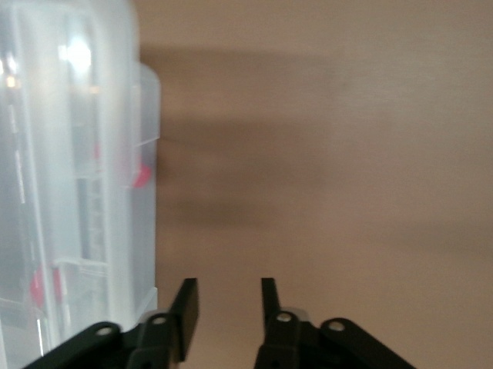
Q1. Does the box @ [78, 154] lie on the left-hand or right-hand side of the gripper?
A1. Relative to the gripper, the box @ [78, 154] is on the left.

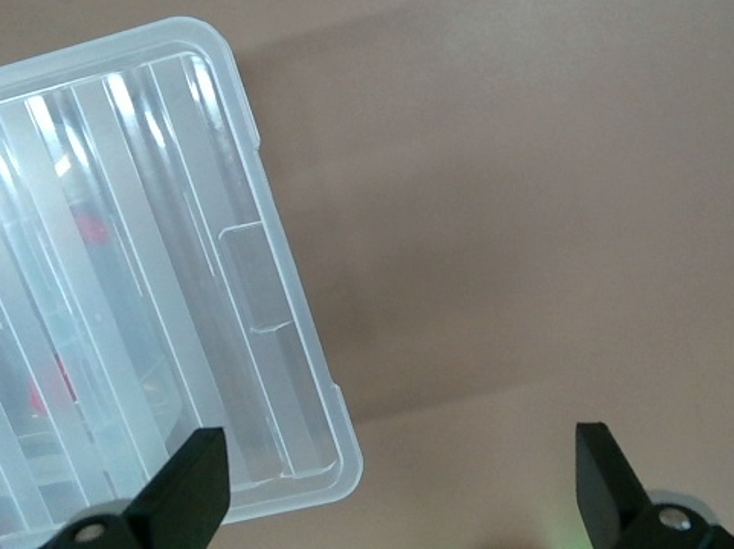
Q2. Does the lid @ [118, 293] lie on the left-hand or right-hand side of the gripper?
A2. Relative to the gripper, the lid @ [118, 293] is on the left.

